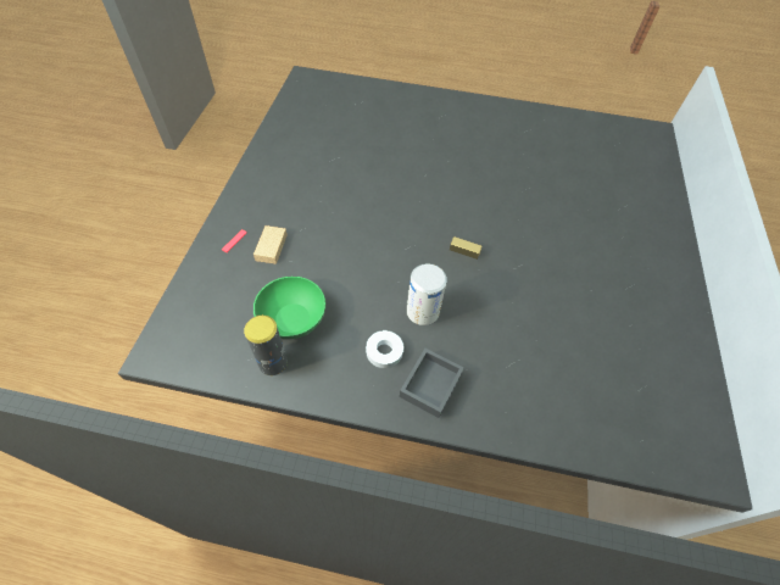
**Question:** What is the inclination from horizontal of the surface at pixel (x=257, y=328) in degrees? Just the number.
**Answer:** 0

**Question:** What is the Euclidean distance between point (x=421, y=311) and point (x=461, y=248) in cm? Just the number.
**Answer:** 21.3

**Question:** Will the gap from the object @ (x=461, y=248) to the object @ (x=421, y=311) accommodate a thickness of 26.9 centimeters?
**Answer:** no

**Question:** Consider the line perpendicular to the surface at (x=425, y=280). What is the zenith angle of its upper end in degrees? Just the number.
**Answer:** 0

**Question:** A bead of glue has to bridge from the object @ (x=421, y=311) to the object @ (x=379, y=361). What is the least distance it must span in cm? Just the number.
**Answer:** 5.2

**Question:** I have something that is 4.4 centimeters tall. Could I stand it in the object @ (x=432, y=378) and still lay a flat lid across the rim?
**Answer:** no

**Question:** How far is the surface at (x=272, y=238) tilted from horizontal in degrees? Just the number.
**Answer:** 0

